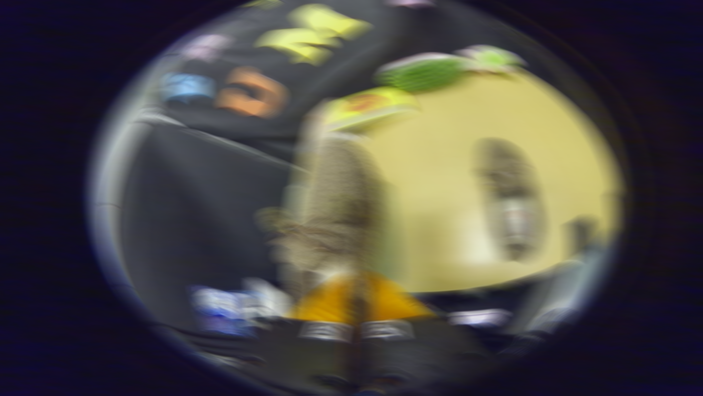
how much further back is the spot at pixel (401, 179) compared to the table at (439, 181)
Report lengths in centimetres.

8.0

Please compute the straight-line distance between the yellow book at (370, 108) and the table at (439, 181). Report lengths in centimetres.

38.3

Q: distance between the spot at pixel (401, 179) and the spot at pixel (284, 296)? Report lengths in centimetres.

101.2

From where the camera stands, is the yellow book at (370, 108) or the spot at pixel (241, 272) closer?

yellow book at (370, 108)

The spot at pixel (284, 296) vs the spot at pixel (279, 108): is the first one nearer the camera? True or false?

False

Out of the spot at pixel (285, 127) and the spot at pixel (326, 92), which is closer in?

spot at pixel (326, 92)

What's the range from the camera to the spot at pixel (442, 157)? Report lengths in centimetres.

36.9

